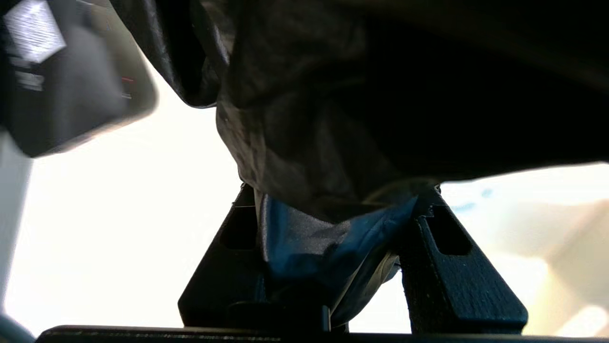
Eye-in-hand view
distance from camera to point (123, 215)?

23.9 centimeters.

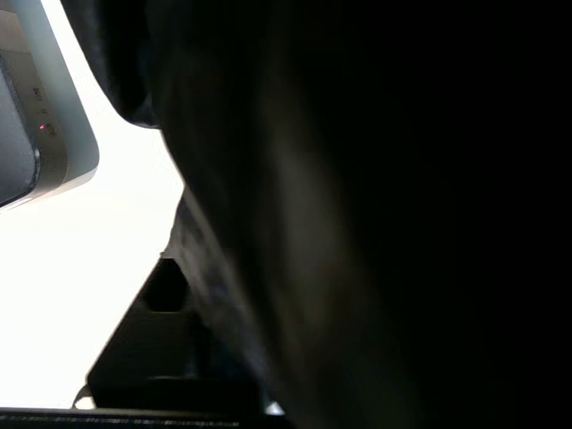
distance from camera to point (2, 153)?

13.4 centimeters.

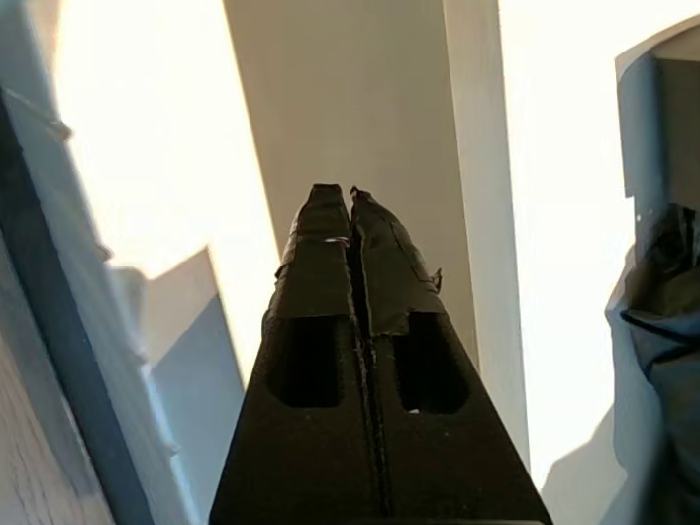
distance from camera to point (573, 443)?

20.2 centimeters.

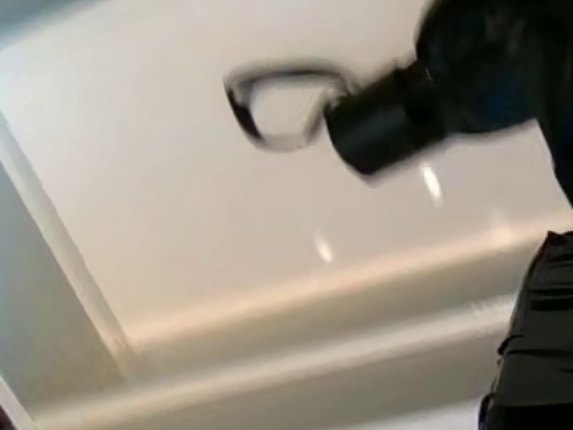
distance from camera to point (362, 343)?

36.7 centimeters.

